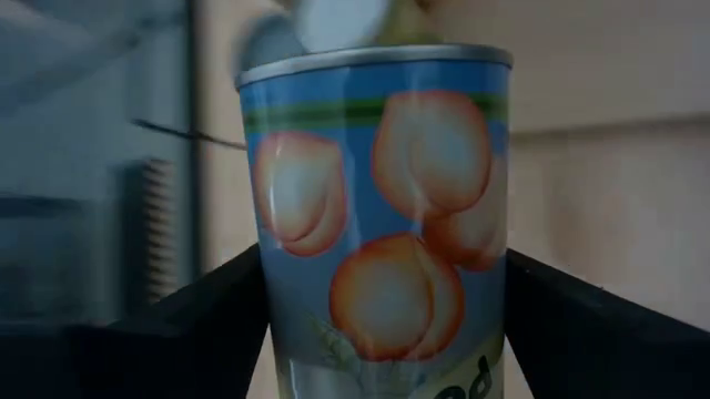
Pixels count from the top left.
What's the fingertip-to-target distance if the target is the peach-label can at pixel 383,222 (mm)?
Roughly 43 mm.
